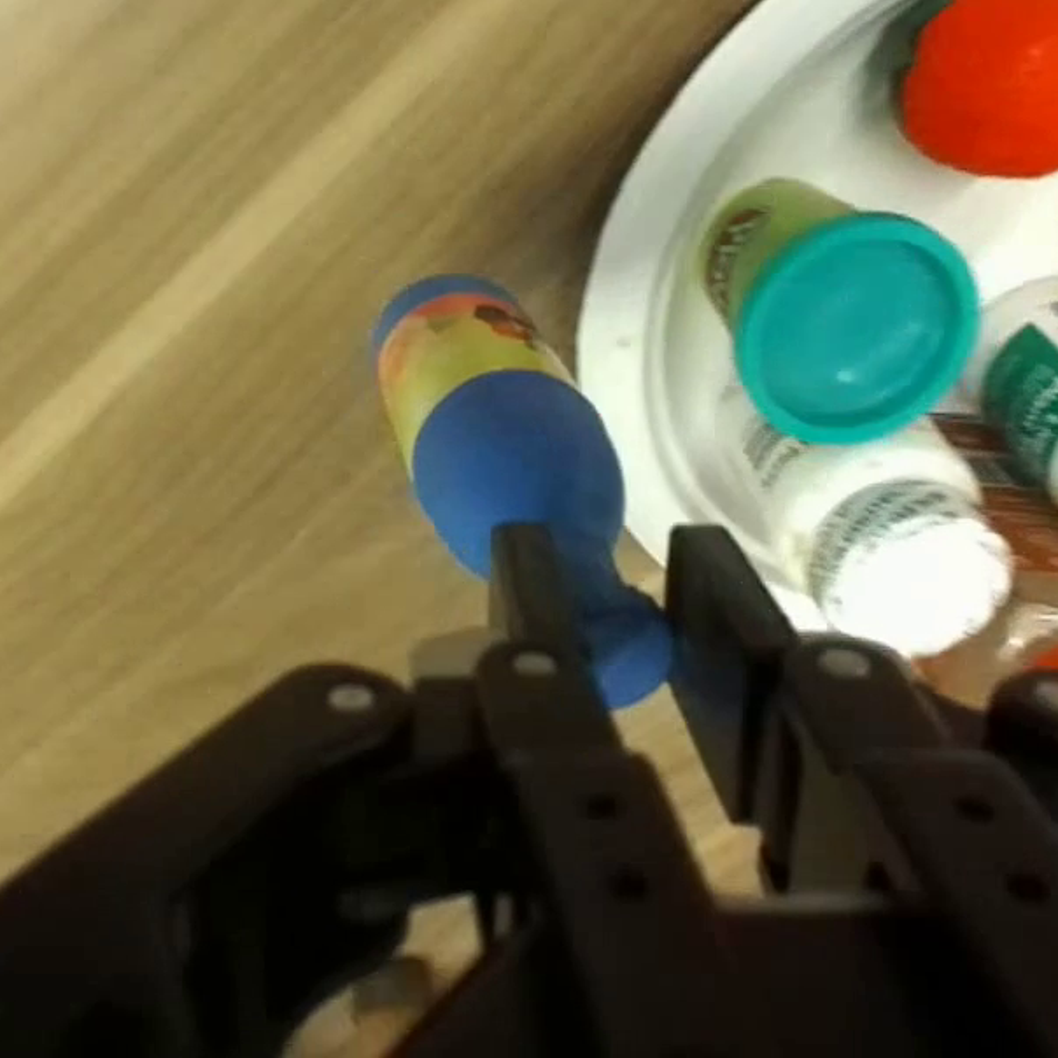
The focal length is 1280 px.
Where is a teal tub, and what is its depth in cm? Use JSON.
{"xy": [857, 324], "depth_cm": 27.1}
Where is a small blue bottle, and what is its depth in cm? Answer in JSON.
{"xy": [512, 452], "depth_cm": 19.0}
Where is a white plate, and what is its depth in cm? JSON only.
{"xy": [626, 307], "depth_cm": 30.4}
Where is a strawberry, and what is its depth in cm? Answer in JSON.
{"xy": [1025, 62], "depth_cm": 25.6}
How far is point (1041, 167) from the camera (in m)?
0.269
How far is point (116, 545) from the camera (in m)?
0.359
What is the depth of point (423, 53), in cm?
28.9
